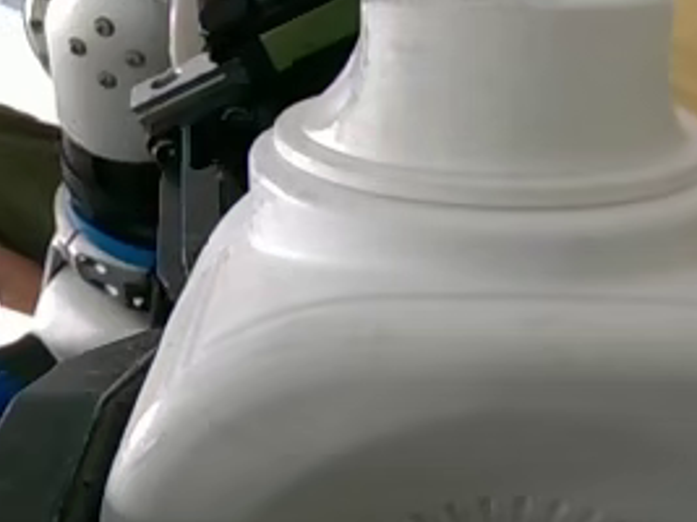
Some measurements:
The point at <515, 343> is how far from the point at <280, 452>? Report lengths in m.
0.016 metres or so.
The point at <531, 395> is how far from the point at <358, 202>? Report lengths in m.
0.018 metres or so.
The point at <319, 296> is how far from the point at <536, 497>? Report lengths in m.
0.019 metres or so.
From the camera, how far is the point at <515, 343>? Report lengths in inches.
The depth is 2.5 inches.
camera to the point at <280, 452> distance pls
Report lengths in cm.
Roughly 6.3 centimetres.
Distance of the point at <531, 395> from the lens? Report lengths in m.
It's roughly 0.063 metres from the lens.
